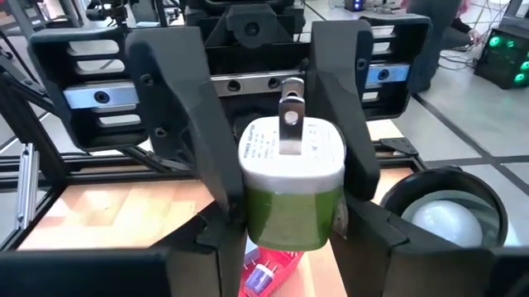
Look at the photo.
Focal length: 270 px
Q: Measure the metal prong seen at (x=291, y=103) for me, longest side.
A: about 0.6 inches
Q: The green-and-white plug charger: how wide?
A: about 1.1 inches
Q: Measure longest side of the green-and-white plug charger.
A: about 2.1 inches
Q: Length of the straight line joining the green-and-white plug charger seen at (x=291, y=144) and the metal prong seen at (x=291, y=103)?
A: about 0.4 inches
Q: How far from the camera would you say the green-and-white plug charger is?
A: about 2.8 inches
